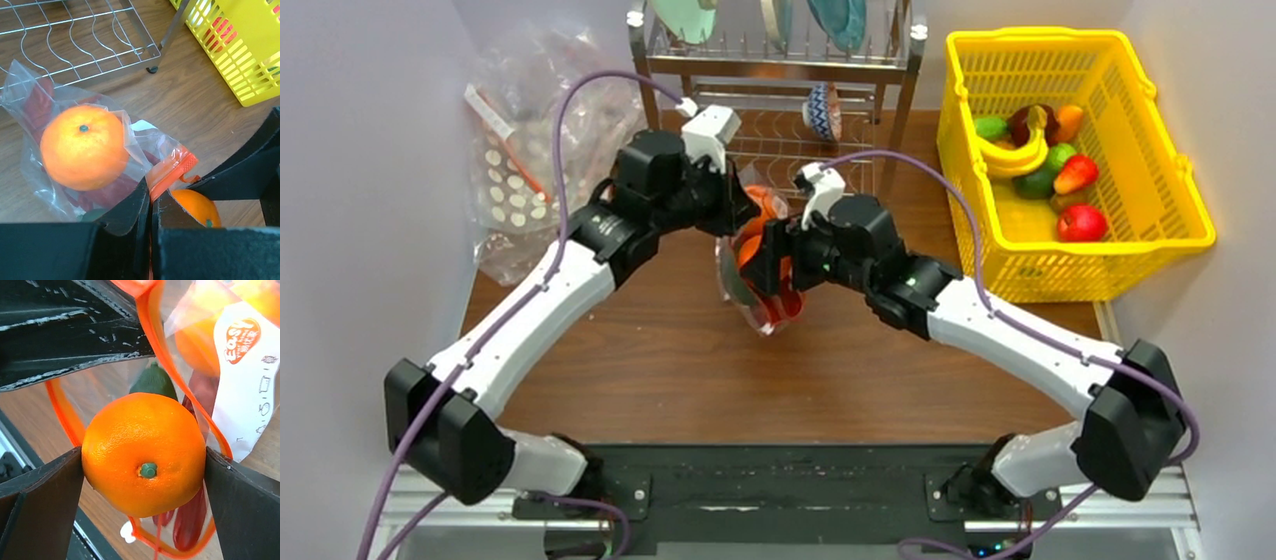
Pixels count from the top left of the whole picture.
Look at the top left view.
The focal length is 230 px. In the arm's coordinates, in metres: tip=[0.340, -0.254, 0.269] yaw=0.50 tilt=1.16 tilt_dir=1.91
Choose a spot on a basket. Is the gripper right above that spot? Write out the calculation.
Basket: at (257, 70)
Going straight down, the gripper lands at: (154, 179)
Error right in the image: about 0.254 m
Error up in the image: about 0.240 m
Image right, in the arm's axes = (cos(yaw), sin(yaw)) = (cos(0.50), sin(0.50)) = (0.878, 0.479)
Image up, in the arm's axes = (-sin(yaw), cos(yaw)) = (-0.479, 0.878)
Move = error right * image right + error up * image up = 0.254 * (0.878, 0.479) + 0.240 * (-0.479, 0.878) = (0.108, 0.332) m
Target = tip + move = (0.340, -0.254) + (0.108, 0.332) = (0.448, 0.078) m
Length of the move = sqrt(0.108^2 + 0.332^2) = 0.349 m
Lined up (within 0.02 m)? 0.349 >= 0.02, so no
